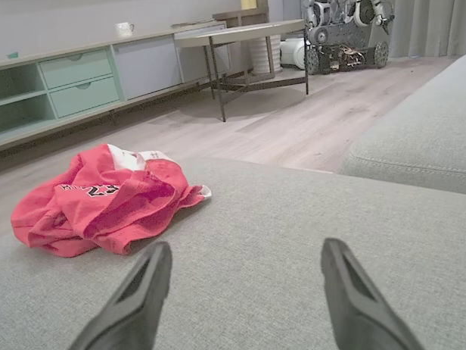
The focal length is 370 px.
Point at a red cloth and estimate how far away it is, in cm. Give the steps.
Pixel: (110, 202)
Endpoints: (46, 248), (165, 158)
Span in pixels = sqrt((165 - 46)^2 + (248 - 158)^2) = 149 px
Real span: about 14.8 cm
Distance from the camera = focal length * real span / span in pixels = 370 * 14.8 / 149 = 36.8 cm
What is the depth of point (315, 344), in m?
0.217
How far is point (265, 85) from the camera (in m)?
2.559
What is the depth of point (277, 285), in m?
0.268
